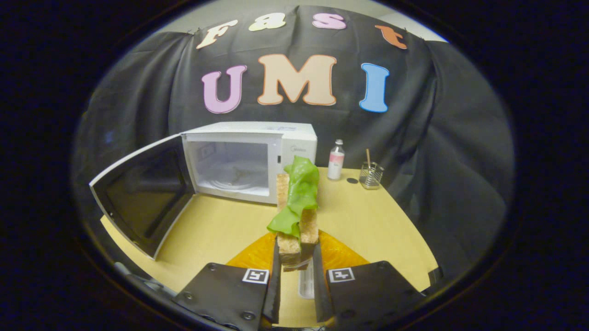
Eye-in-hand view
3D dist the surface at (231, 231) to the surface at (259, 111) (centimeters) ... 58.1
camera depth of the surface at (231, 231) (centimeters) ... 33.2
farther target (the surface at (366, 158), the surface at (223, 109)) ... surface at (366, 158)
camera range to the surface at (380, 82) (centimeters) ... 51.6
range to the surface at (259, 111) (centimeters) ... 62.9
